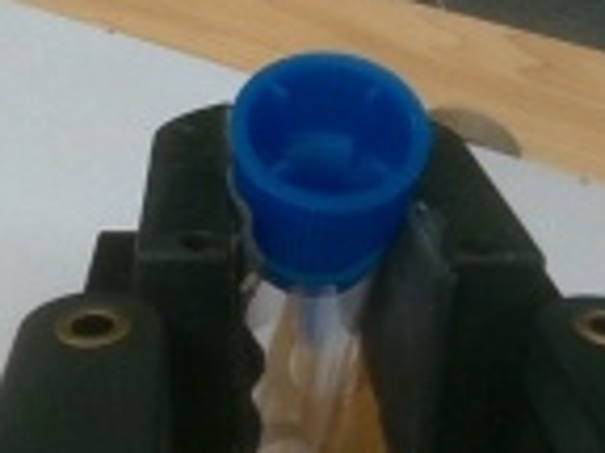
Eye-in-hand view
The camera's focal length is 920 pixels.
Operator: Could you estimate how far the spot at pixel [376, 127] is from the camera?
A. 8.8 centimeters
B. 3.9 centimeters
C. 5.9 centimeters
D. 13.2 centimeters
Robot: A. 8.8 centimeters
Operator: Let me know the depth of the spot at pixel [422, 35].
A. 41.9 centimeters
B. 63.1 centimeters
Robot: A. 41.9 centimeters
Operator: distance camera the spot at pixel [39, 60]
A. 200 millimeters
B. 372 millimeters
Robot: B. 372 millimeters
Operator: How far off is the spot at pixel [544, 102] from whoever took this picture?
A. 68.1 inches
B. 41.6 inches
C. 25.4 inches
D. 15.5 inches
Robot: D. 15.5 inches
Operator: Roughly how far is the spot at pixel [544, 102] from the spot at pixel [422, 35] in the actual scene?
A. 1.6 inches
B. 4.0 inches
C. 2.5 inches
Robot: C. 2.5 inches
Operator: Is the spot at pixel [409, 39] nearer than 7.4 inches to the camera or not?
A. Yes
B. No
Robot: B. No
